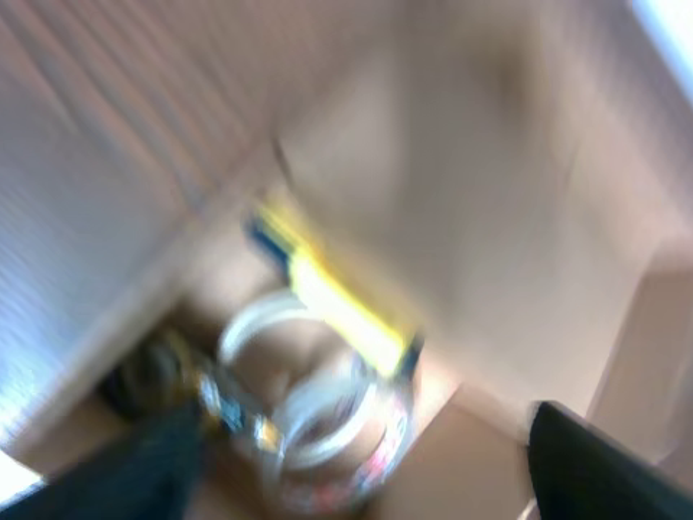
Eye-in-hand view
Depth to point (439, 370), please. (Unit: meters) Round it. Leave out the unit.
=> 0.31
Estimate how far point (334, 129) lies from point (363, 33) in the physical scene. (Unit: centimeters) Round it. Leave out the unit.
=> 6
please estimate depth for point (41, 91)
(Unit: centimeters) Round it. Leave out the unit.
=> 23
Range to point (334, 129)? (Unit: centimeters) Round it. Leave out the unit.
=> 28
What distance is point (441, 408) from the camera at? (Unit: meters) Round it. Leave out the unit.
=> 0.31
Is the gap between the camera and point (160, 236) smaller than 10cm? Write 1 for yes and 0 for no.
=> 0
